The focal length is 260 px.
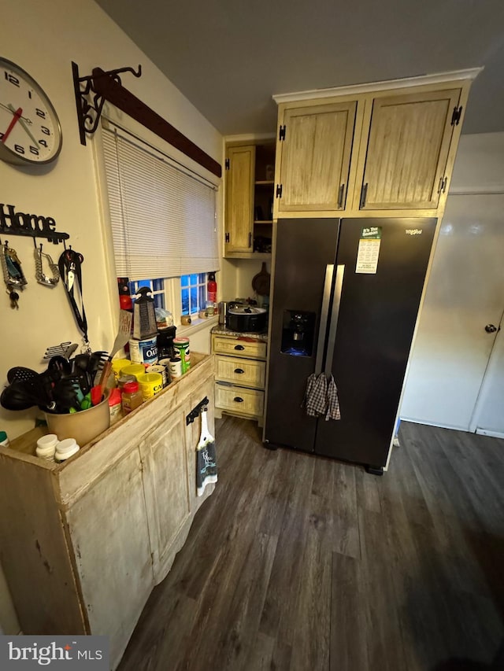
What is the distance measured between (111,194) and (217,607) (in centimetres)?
196

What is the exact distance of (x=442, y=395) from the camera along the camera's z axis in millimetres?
2547

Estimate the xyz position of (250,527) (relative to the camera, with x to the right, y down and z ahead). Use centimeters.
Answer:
(-1, 113, 154)

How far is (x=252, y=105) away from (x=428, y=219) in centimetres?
141

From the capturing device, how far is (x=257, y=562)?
1.37 m

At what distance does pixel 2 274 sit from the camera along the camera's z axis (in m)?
0.84

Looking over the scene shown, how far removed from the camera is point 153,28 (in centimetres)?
120

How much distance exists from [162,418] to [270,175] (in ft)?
7.61

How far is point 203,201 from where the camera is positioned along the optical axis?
2.10 m

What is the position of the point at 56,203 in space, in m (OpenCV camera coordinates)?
(-0.74, -0.50, 0.99)

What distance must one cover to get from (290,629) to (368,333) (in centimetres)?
154

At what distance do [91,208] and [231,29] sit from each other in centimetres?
105

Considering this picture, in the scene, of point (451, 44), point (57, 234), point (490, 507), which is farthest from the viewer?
point (490, 507)

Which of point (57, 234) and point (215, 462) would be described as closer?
point (57, 234)

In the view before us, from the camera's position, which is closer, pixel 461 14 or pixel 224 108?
pixel 461 14

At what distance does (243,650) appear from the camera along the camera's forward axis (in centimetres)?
105

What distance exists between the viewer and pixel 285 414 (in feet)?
6.82

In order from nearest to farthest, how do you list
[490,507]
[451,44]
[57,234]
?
[57,234], [451,44], [490,507]

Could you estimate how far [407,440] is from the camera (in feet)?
7.79

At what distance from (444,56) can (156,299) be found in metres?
2.08

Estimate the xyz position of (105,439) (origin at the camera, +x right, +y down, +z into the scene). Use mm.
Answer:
(-449, 319, 807)

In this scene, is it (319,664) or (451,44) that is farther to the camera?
(451,44)

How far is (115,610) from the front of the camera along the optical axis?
93 cm
